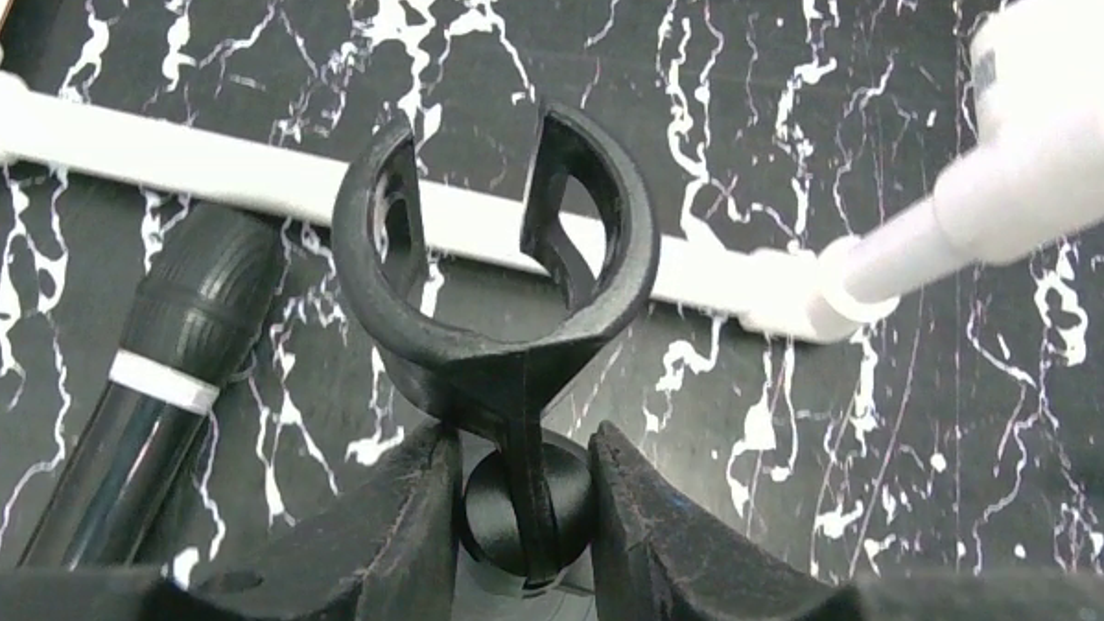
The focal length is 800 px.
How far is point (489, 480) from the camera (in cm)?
13.9
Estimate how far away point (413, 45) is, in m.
0.357
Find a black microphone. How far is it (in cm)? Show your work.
Position in the image: (207, 288)
Opposite edges: (108, 376), (204, 419)
Size in the image = sqrt((204 - 108)^2 + (419 - 376)^2) = 105 px
Real size ≈ 3.4 cm
Depth = focal length * real size / size in the image = 800 * 3.4 / 105 = 25.9 cm
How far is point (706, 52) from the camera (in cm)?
37.6
